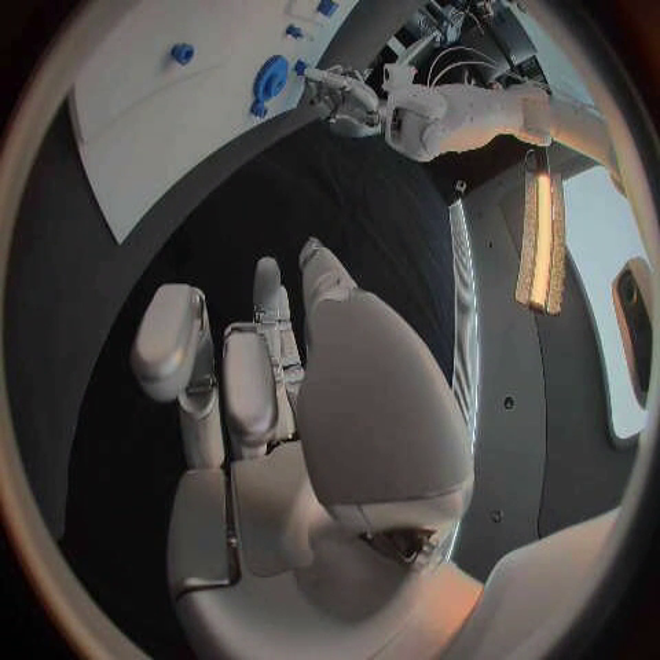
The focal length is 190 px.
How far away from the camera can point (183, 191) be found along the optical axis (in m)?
0.182

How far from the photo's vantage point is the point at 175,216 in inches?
7.72

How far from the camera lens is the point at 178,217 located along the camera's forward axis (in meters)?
0.204

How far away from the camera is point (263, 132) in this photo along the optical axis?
0.267 meters

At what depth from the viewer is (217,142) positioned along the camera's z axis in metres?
0.176

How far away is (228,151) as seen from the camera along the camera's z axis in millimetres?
218
